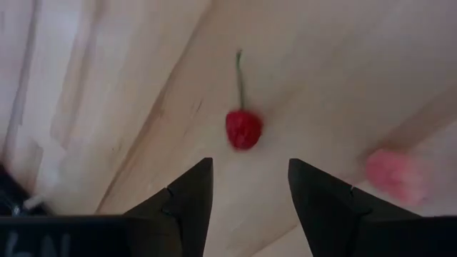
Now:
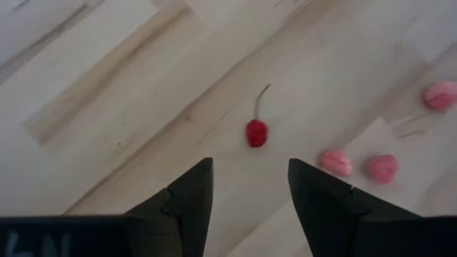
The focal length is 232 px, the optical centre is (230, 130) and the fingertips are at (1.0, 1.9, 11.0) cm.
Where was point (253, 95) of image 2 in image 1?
[229, 74]
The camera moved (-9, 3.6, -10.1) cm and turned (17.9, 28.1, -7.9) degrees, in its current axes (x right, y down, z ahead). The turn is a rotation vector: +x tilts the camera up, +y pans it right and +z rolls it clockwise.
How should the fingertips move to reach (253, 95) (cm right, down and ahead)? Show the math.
Match in image 1: (229, 74)
Lens distortion: small
With the camera's turn undone = (229, 74) rotated by (-17.9, -28.1, 7.9) degrees = (110, 138)
Shift in x = 110 - 253 = -143 px
Pixels from centre = 110 - 230 = -120 px
Depth = (focal length * move right - pixels from centre * move ahead) / shift = (232 * (-9) - (-120) * (-10.1)) / (-143) = (-2088 - 1212) / (-143) = -3300 / (-143) = 23.1 cm
Right of the camera = (x - centre x) * depth / focal length = (253 - 230) * 23.1 / 232 = 2.3 cm
Down from the camera = (y - centre y) * depth / focal length = (95 - 130) * 23.1 / 232 = -3.5 cm
Offset = (right, down, depth) - fingertips = (2.3, -3.5, 23.1) - (1.0, 1.9, 11.0) = (1.3, -5.4, 12.1) cm
Between the fingers? no
